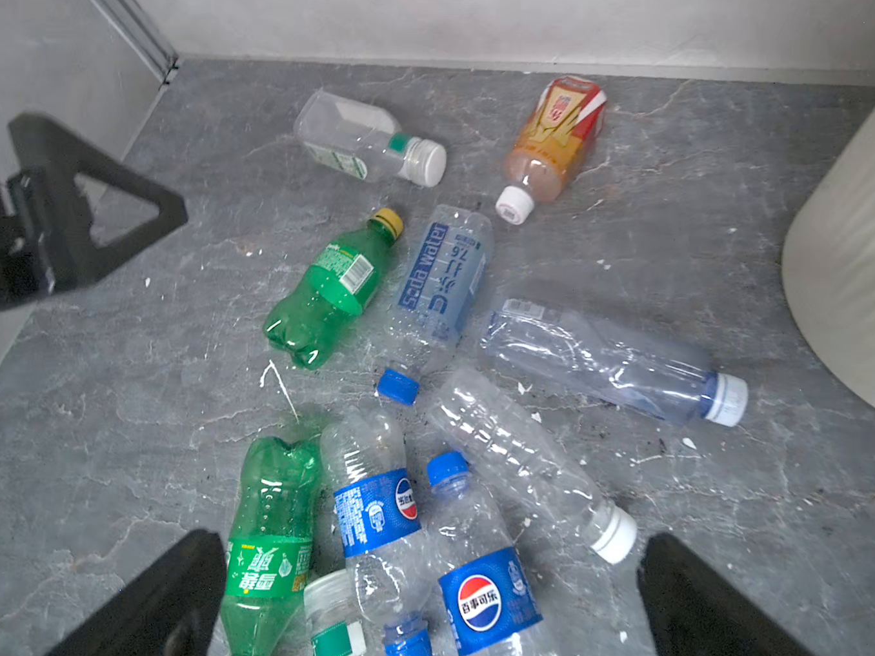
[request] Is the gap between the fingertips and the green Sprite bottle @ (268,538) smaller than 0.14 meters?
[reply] No
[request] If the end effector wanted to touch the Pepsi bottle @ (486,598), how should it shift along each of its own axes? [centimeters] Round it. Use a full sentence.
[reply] The hand-frame displacement from the fingertips to the Pepsi bottle @ (486,598) is 4 centimeters right, 18 centimeters down and 10 centimeters forward.
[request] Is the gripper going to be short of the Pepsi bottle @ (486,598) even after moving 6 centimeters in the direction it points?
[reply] Yes
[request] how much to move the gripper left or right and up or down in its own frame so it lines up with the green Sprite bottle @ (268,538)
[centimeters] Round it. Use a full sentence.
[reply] The alignment correction needed for the green Sprite bottle @ (268,538) in the end effector's frame is 11 centimeters left and 19 centimeters down.
